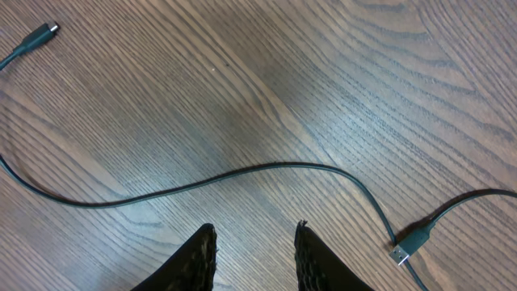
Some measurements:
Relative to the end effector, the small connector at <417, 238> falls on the right.
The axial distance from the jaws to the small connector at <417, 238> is 10 cm.
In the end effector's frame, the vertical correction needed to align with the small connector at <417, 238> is 10 cm down.
